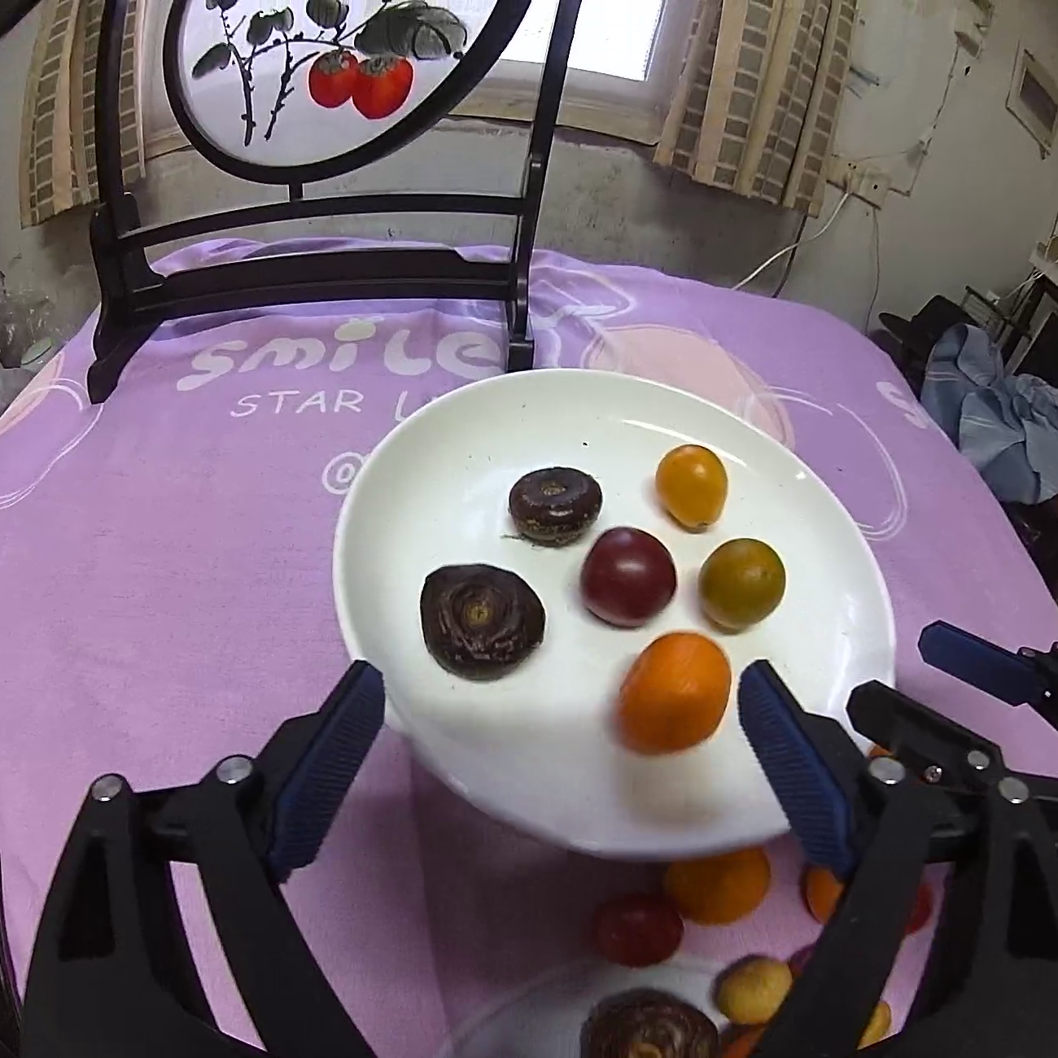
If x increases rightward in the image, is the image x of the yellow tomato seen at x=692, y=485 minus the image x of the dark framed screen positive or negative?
Positive.
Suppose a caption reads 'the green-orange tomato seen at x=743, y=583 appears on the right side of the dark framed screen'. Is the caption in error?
No.
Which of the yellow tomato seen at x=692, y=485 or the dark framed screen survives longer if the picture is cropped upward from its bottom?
The dark framed screen.
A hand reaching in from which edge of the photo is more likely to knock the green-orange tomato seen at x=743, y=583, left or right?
Right.
